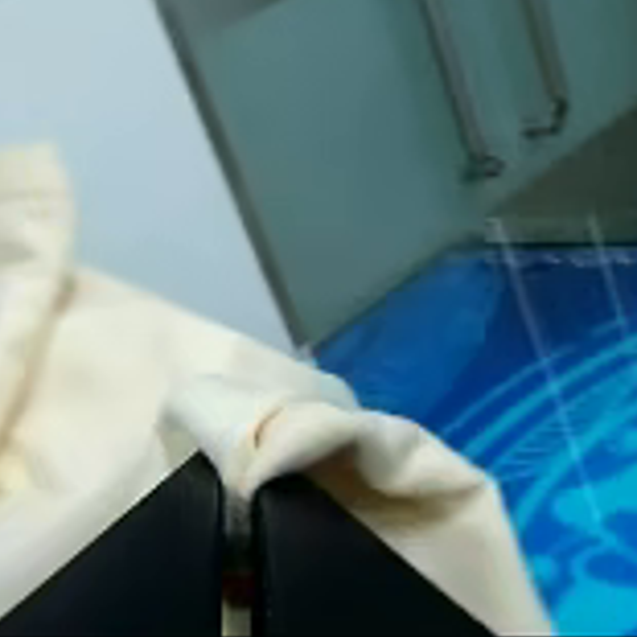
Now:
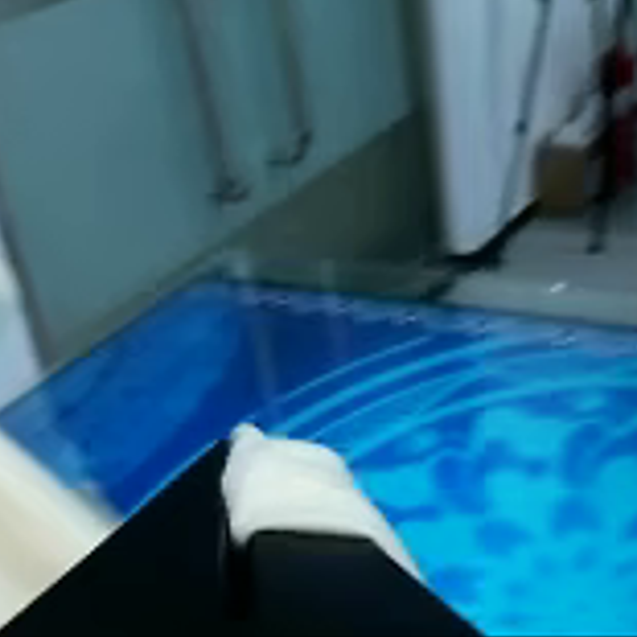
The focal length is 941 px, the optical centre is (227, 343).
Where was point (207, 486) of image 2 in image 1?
on the gripper
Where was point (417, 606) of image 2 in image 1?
on the gripper
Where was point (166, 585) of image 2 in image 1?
on the gripper
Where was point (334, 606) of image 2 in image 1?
on the gripper
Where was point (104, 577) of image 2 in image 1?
on the gripper
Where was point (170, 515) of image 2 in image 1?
on the gripper
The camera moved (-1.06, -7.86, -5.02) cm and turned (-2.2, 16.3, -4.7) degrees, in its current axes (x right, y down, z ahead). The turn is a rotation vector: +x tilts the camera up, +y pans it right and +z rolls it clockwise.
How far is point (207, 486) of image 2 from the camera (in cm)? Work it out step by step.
Match in image 1: it moves with the camera, so can't triangulate
Depth by eye ≈ 16.8 cm
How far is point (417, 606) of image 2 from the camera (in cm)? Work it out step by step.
Match in image 1: it moves with the camera, so can't triangulate
Depth by eye ≈ 12.7 cm
